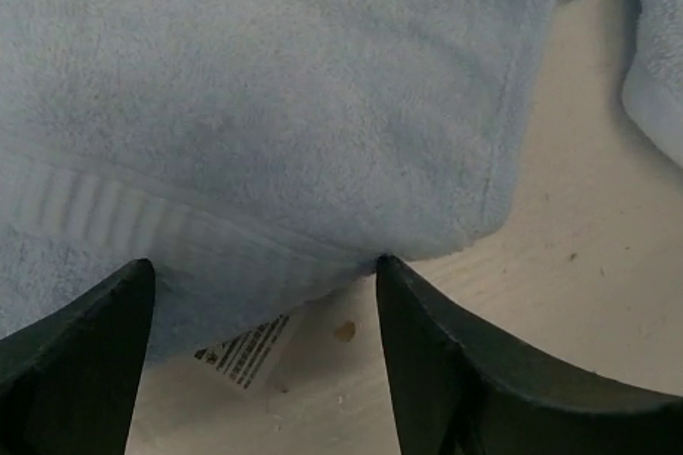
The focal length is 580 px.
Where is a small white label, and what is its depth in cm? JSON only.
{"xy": [245, 360], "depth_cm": 16.0}
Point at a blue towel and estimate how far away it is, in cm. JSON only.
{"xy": [224, 45], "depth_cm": 14.8}
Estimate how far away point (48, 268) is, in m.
0.147
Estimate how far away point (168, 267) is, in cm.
14.9
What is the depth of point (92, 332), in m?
0.099
